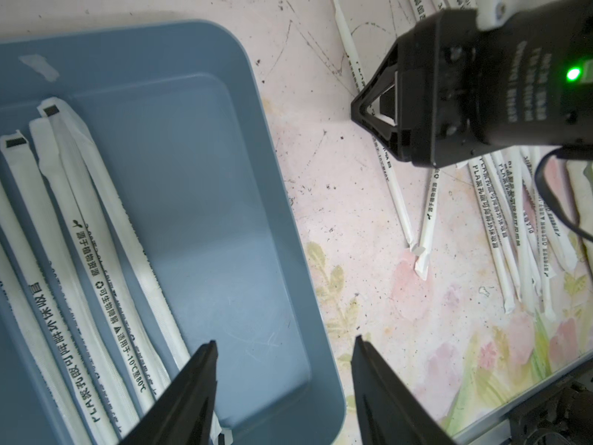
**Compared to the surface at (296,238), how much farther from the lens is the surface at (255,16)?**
1 inch

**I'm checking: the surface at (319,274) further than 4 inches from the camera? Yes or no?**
yes

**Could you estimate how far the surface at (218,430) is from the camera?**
7 inches

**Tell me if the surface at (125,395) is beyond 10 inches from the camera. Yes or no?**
no

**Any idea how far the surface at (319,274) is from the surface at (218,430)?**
5 inches

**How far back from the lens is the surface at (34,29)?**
6 inches

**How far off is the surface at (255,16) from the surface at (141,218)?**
6 inches

